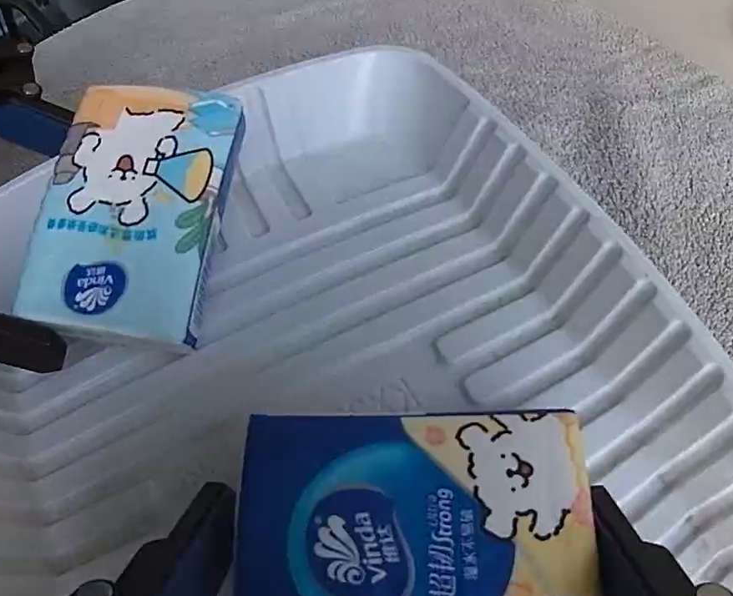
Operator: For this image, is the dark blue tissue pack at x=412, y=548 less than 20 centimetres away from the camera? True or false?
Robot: true
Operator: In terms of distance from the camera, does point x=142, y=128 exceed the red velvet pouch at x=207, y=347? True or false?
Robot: The camera can't see the red velvet pouch from here.
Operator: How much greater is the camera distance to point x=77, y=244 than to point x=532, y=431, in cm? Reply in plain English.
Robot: Roughly 2.0 centimetres.
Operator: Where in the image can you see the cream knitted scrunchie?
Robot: There isn't a cream knitted scrunchie in this view.
